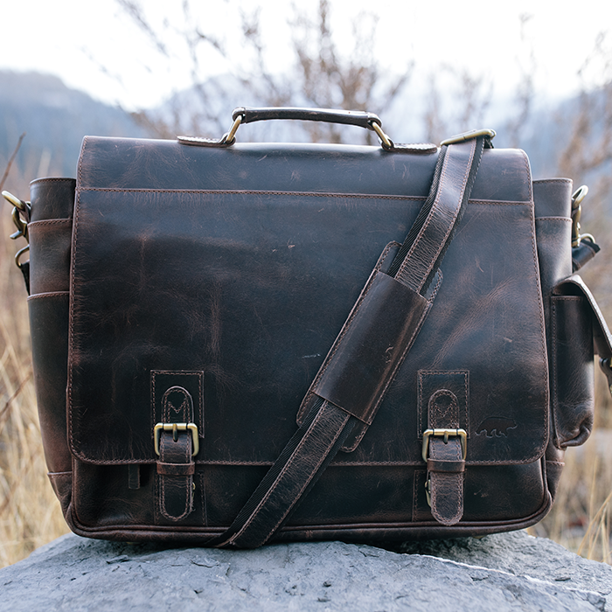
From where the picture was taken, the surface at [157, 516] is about 469 mm away.
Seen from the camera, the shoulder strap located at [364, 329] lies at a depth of 464 mm.
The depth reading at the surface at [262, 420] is 468 mm.
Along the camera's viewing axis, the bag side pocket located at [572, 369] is 500 mm out.
